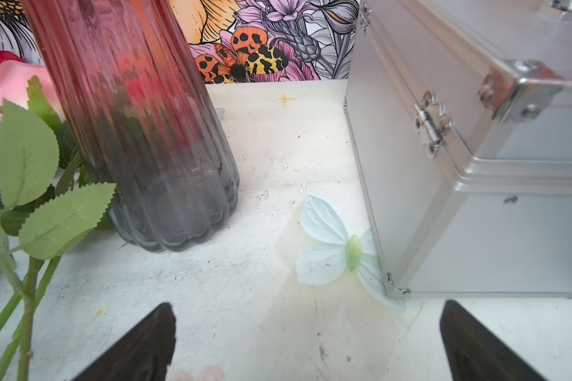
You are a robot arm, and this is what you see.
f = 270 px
Left/right direction to push the stem located at (35, 263) to the silver case located at (548, 201): right.
Gripper direction (vertical, image) to get closer to the silver case located at (548, 201): up.
Toward the silver case located at (548, 201), the stem located at (35, 263) must move in the image in this vertical direction: up.
